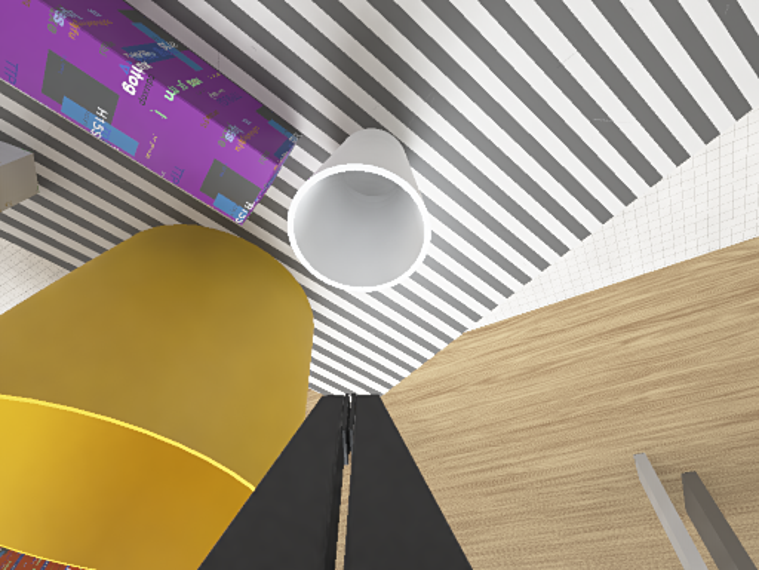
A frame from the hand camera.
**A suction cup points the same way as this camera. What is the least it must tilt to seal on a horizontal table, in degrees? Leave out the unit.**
37

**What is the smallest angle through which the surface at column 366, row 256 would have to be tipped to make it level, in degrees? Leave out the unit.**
84

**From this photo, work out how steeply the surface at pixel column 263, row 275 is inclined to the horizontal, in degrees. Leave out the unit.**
83

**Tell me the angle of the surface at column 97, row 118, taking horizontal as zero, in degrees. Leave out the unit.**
0

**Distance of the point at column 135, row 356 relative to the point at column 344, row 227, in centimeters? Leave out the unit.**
13.8

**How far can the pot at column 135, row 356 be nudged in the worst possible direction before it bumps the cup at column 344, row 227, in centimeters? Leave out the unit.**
7.2

